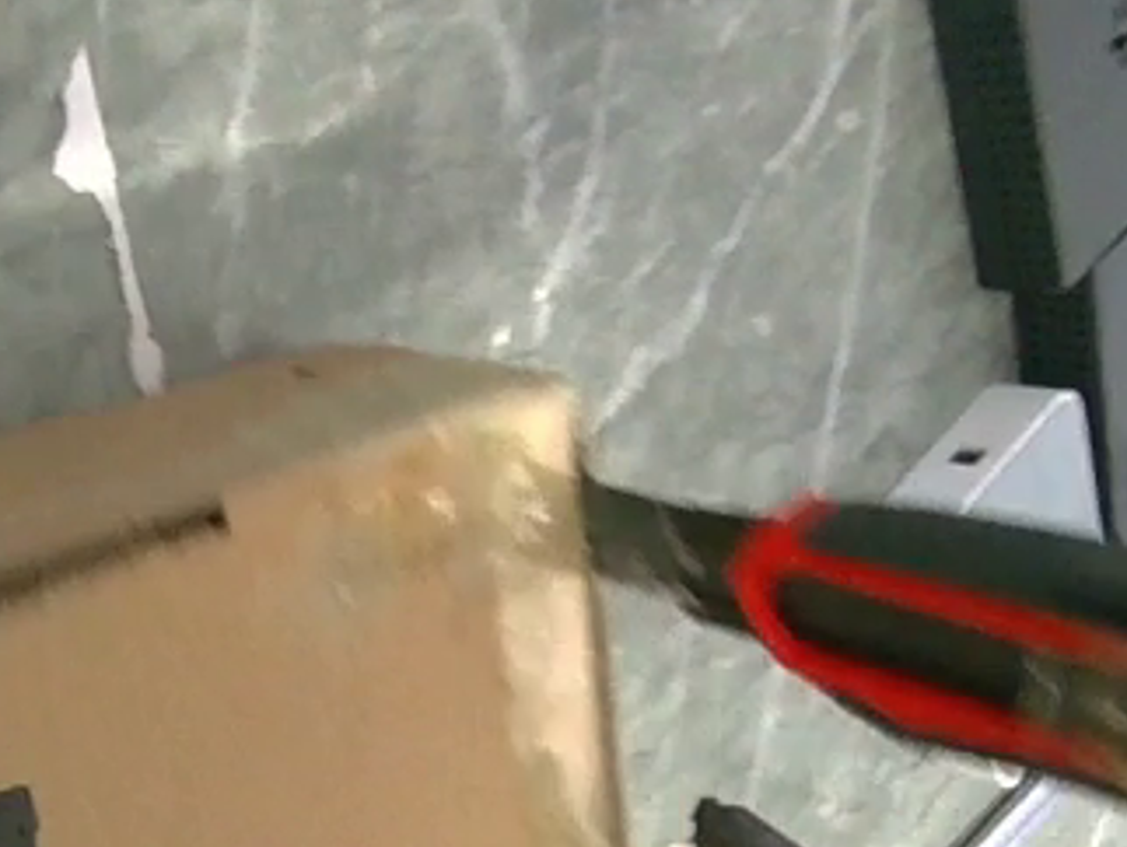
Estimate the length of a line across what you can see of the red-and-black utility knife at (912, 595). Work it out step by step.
True size: about 2.9 cm
Edge pixels: (874, 721), (938, 514)
Size in the image = sqrt((938 - 874)^2 + (721 - 514)^2) = 217 px
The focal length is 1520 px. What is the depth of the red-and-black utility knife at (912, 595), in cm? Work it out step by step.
Depth = focal length * true size / size in the image = 1520 * 2.9 / 217 = 20.3 cm
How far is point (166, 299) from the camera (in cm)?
25.3
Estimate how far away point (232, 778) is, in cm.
20.2
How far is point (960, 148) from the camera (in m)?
0.390
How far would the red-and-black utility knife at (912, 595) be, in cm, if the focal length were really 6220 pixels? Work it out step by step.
Depth = focal length * true size / size in the image = 6220 * 2.9 / 217 = 83.1 cm
